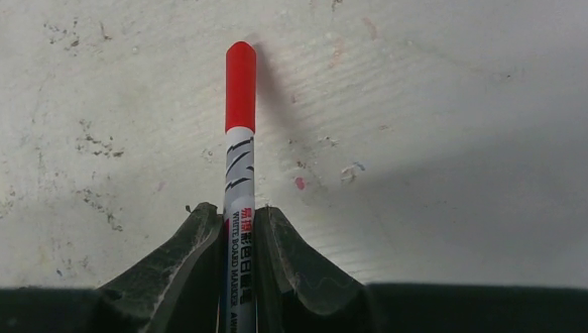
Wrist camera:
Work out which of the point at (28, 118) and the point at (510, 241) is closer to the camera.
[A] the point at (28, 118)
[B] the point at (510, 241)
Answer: B
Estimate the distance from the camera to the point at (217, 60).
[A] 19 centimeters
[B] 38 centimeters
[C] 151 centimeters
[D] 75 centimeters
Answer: A
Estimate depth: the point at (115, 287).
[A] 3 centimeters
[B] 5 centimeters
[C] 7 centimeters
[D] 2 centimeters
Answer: C
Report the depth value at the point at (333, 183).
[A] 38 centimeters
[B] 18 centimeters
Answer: B
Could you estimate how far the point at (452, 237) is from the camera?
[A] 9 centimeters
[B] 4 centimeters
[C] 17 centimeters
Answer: C
